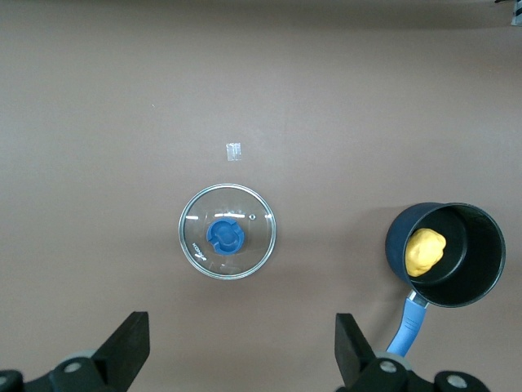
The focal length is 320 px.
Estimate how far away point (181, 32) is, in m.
0.539
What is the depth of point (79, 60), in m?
0.536
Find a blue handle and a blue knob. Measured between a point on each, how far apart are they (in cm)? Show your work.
Blue handle: pixel (413, 312), depth ≈ 50.4 cm
Blue knob: pixel (225, 234), depth ≈ 51.5 cm
Difference across the image ≈ 32.8 cm
Depth difference = 51.5 - 50.4 = 1.1 cm
Total distance = sqrt(difference across the image^2 + depth difference^2) = sqrt(32.8^2 + 1.1^2) = 32.8 cm
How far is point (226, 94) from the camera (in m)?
0.550
